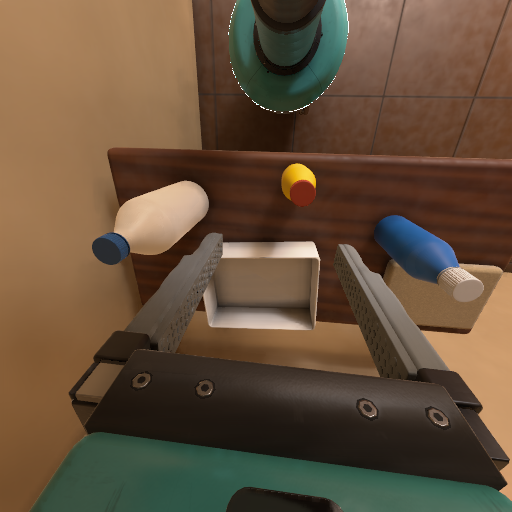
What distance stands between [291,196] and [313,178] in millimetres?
78

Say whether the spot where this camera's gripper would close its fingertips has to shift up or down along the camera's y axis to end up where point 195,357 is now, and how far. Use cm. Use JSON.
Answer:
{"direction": "down", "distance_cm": 3.2}

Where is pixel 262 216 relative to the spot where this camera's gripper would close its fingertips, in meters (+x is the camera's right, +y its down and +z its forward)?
(-0.002, -0.079, 0.322)

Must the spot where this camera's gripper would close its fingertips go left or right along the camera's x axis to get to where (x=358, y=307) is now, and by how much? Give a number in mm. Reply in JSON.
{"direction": "right", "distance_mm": 35}

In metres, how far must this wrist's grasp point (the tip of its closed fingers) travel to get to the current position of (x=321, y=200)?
0.33

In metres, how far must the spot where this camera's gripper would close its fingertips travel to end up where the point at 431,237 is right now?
0.30

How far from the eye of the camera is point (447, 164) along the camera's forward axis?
1.363 ft

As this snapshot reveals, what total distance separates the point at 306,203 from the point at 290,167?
12.0 centimetres

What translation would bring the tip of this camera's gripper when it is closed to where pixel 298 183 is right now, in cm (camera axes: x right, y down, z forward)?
(3.9, -8.9, 13.4)

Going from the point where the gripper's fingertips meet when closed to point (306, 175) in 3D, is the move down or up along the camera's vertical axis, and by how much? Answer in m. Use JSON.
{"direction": "up", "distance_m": 0.115}

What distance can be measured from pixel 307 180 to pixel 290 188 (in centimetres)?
2.4

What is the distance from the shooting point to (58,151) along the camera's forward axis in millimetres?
424

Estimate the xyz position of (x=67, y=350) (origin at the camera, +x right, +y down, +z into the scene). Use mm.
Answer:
(-384, 192, 471)

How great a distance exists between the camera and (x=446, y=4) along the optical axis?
88.3cm

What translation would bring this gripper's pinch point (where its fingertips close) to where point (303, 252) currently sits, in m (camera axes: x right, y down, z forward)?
(0.076, -0.002, 0.282)

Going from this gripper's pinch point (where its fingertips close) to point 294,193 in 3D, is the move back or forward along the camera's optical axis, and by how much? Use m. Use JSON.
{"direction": "forward", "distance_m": 0.140}

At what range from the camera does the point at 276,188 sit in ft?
1.51

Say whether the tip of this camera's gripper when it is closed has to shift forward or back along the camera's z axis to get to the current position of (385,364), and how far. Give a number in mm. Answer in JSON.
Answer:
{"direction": "back", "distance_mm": 81}

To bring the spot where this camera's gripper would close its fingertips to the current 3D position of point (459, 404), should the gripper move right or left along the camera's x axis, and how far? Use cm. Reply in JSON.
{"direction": "right", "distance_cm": 4.0}

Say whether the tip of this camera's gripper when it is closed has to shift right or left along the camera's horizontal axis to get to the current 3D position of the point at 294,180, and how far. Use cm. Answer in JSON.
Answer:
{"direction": "right", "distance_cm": 4.0}
